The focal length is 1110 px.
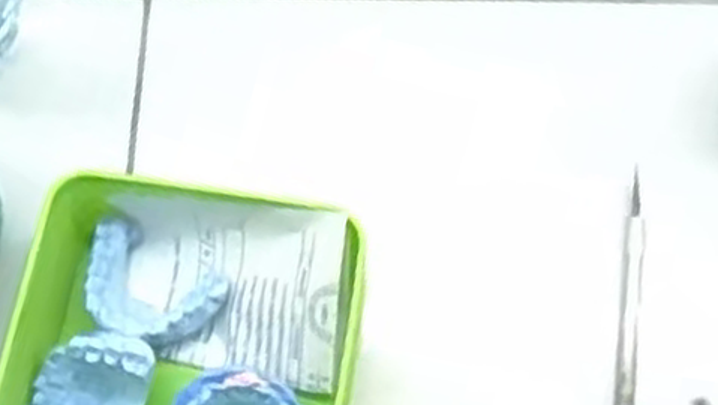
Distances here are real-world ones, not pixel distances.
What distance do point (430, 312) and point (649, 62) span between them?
0.541 feet

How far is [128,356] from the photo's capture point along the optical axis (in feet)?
1.431

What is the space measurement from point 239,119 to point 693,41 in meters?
0.225

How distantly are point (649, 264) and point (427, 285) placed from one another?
0.324ft

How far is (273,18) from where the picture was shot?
0.550 meters

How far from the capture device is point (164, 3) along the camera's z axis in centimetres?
54.7

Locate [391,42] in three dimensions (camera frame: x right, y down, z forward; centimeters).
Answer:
(1.6, -7.9, 55.0)

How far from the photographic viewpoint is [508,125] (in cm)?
53.7

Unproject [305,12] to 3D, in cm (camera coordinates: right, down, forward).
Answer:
(-2.7, -9.5, 55.3)

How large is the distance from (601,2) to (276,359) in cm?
24.4

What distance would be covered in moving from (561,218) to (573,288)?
0.034m

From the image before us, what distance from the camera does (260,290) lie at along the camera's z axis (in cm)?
46.1

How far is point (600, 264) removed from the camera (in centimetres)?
50.0

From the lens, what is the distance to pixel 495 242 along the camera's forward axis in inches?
20.31

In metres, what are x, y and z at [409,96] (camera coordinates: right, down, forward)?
(0.025, -0.052, 0.543)

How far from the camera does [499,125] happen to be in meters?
0.537

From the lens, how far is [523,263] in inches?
20.06

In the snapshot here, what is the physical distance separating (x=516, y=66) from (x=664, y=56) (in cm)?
7.2
